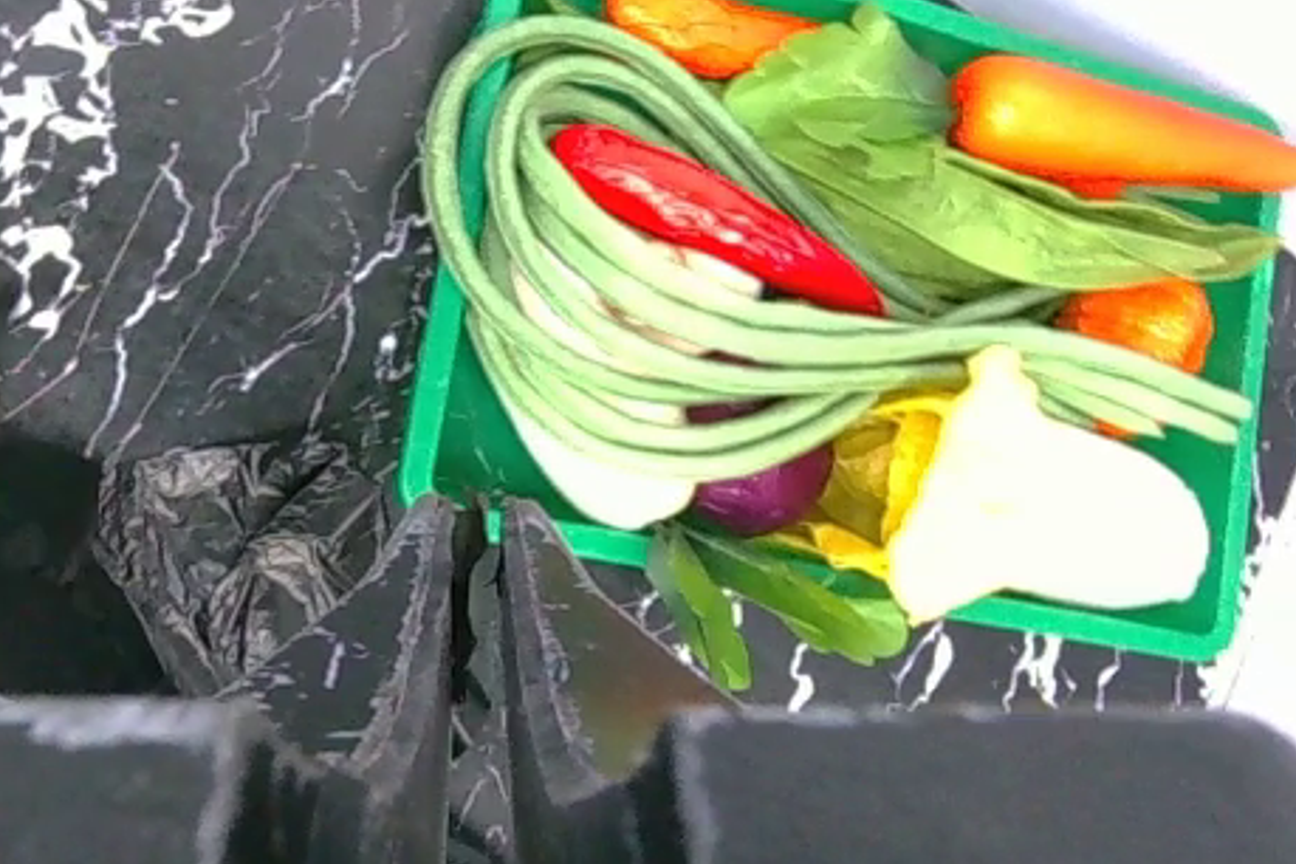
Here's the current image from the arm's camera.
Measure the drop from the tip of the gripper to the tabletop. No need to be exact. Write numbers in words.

Three hundred one millimetres.

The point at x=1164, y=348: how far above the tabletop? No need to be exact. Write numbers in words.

Seventy-three millimetres.

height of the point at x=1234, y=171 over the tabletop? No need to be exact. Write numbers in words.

Eighty millimetres.

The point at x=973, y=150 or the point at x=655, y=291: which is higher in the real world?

The point at x=655, y=291.

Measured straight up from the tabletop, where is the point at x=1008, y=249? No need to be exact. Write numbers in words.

Seventy-three millimetres.

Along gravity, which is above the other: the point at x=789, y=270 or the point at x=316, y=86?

The point at x=789, y=270.

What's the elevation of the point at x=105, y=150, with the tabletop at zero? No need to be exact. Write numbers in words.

Zero millimetres.

